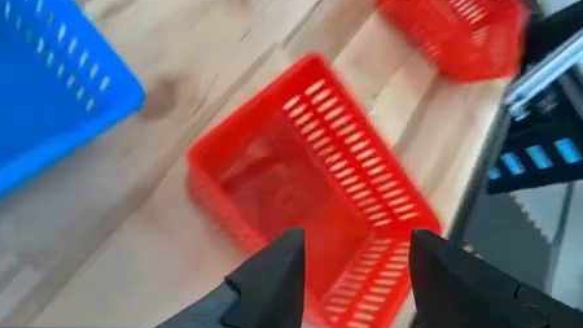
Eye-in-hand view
1. Say whether the red basket @ (446, 16) appears up or down from the blue basket @ (22, 83) in the image.
Up
2. Moving the blue basket @ (22, 83) horizontally to reach the red basket @ (446, 16): right or left?
Right
3. Toward the red basket @ (446, 16): does the blue basket @ (22, 83) go closer to the camera or farther from the camera?
Farther
